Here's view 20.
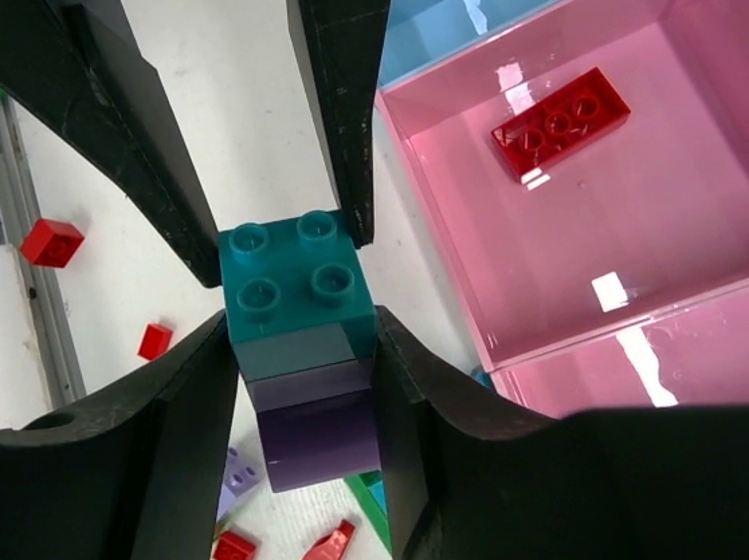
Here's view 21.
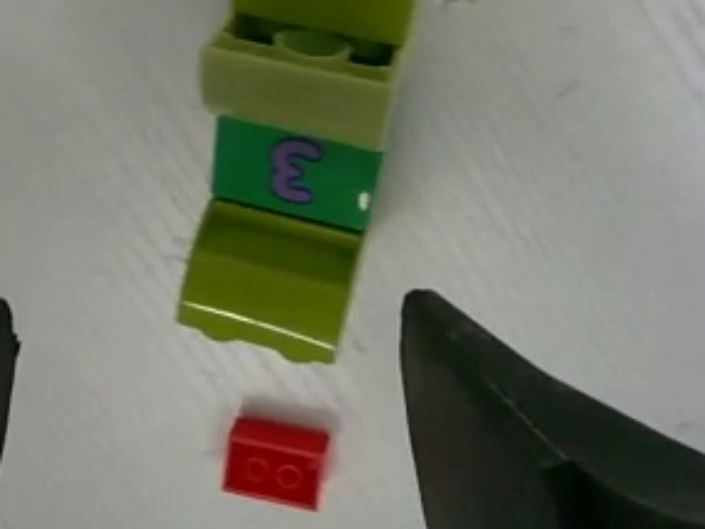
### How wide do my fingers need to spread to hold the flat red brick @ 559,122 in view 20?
33 millimeters.

